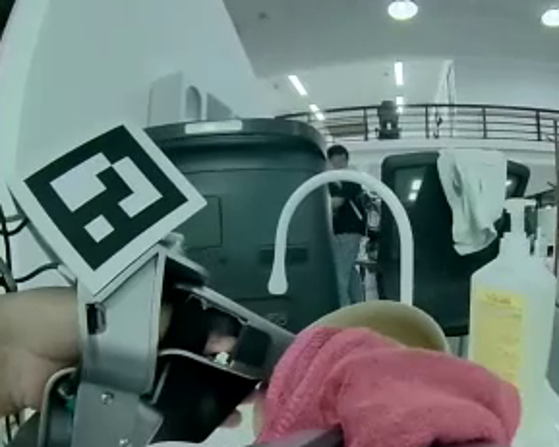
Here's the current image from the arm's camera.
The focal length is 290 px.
Estimate how far the point at (424, 33) lies from the cloth located at (382, 428) in the physical scene.
[A] 4.05 metres
[B] 2.55 metres
[C] 6.43 metres
[D] 1.60 metres
Answer:
C
Estimate how far from the lens the point at (339, 124) is.
[A] 5.76 metres
[B] 23.99 metres
[C] 11.76 metres
[D] 2.82 metres
Answer:
A
is the camera less than 0.05 metres away from the cloth located at (382, 428)
[A] No
[B] Yes
Answer:
A
